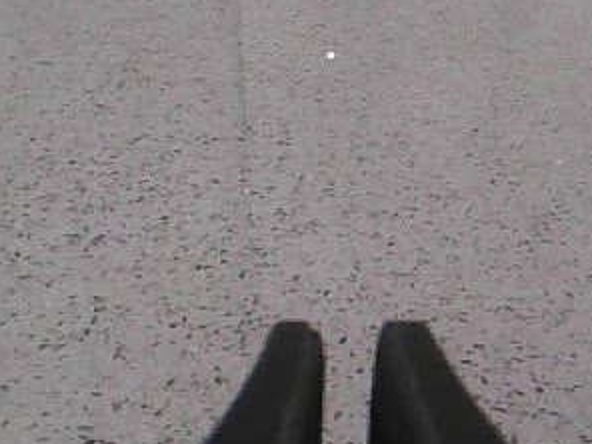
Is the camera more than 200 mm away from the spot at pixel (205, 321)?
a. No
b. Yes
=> b
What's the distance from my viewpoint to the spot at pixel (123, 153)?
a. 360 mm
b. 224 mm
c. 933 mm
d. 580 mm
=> a
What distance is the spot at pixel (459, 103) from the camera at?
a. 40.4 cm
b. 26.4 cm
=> a
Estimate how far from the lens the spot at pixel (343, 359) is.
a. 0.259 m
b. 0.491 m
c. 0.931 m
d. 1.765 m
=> a
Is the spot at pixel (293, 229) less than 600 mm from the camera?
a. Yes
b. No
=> a
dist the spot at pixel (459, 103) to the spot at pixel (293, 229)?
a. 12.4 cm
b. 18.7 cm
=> a
